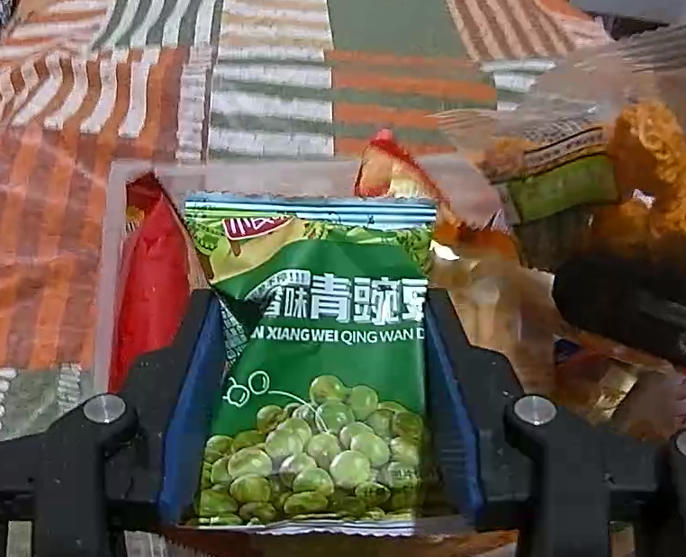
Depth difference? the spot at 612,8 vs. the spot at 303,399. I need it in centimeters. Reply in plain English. In this image, the spot at 612,8 is behind the spot at 303,399 by roughly 166.2 centimeters.
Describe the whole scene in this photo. A gripper with black jaws and blue inner pads is positioned around a green snack packet in a pale plastic bin. Other packets, including a red one on the left and clear and orange ones on the right, are in or around the bin. A colourful cloth lies underneath and behind it.
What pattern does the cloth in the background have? It has patches of stripes in orange, white, green and brown.
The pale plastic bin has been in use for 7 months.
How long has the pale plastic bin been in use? 7 months
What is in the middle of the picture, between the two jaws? A green packet of pea snacks
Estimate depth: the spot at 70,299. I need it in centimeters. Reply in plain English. The spot at 70,299 sits 23.2 centimeters from the camera.
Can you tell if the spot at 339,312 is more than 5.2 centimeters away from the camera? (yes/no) yes
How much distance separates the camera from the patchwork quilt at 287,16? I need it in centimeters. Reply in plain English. The patchwork quilt at 287,16 sits 38.7 centimeters from the camera.
